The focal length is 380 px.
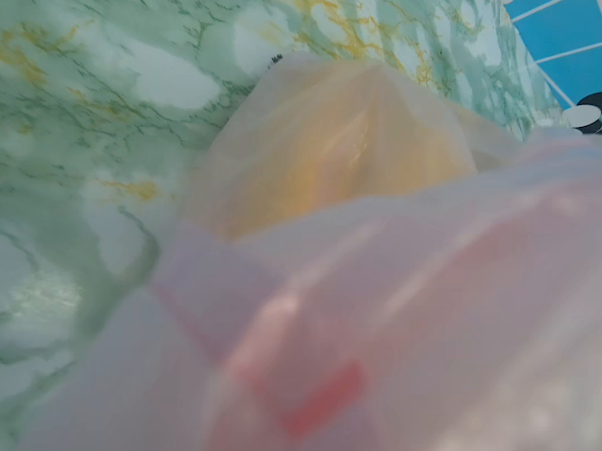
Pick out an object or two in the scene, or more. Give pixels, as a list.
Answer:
- bag (484, 330)
- yellow-orange fruit (334, 157)

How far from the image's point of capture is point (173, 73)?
0.509 ft

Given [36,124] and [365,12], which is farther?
[365,12]

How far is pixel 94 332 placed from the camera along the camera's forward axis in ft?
0.431

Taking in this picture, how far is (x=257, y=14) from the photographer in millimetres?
187

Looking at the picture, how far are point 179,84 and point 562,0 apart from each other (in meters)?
0.502

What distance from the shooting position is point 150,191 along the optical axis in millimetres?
147

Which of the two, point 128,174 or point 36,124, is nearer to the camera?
point 36,124

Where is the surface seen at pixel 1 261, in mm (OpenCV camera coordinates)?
(-95, 10, 114)

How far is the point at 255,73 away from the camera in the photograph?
18.4 cm

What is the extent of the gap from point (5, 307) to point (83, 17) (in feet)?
0.324

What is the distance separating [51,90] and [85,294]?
0.223ft

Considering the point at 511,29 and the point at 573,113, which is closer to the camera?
the point at 511,29

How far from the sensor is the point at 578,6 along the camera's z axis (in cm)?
45.3

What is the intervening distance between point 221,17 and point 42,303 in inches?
5.34

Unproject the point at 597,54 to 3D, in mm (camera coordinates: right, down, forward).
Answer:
(391, -213, 509)

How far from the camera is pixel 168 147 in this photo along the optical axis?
6.01 inches

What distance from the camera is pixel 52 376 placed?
0.402 ft
